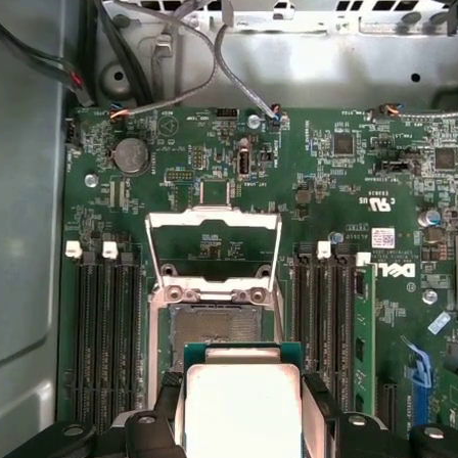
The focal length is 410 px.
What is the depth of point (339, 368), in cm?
22.3
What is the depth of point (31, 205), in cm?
20.6
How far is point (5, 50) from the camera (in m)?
0.167
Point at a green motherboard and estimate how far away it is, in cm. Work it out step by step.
Location: (385, 189)
Opposite edges: (62, 269), (456, 280)
Size in pixels = sqrt((456 - 62)**2 + (280 - 269)**2) = 394 px
Real size ~ 22.5 cm
Distance from the camera = focal length * real size / size in pixels = 410 * 22.5 / 394 = 23.4 cm
